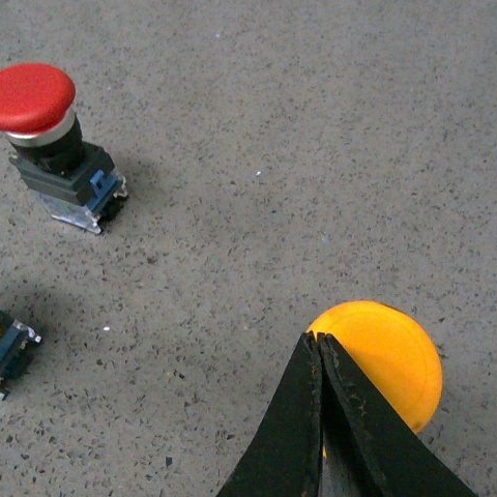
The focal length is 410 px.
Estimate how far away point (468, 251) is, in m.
0.220
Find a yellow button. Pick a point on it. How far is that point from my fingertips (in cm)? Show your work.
Where the fingertips would meet: pixel (300, 346), depth ≈ 10.0 cm
Yellow button: pixel (392, 357), depth ≈ 10.8 cm
Ahead = object depth − fingertip depth = 10.8 − 10.0 = 0.8 cm
Right of the fingertips ≈ 2.5 cm
Down from the fingertips ≈ 0.5 cm
Total distance = √(ahead² + right² + down²) = √(0.8² + 2.5² + 0.5²) = 2.7 cm
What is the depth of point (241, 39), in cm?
31.9
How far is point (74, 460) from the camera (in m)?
0.165
